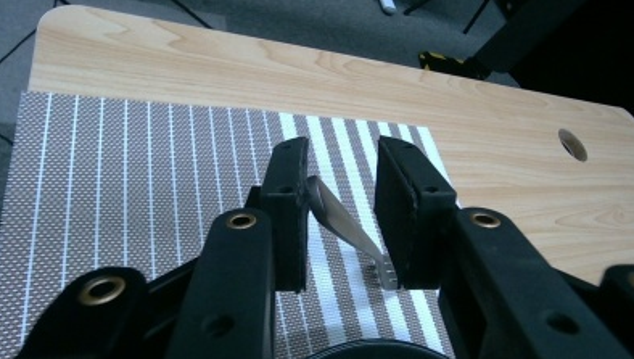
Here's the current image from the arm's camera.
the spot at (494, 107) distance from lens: 40.5 centimetres
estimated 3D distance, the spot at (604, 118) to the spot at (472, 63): 111.7 centimetres
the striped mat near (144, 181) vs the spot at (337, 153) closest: the striped mat near (144, 181)
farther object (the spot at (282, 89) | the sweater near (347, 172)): sweater not visible
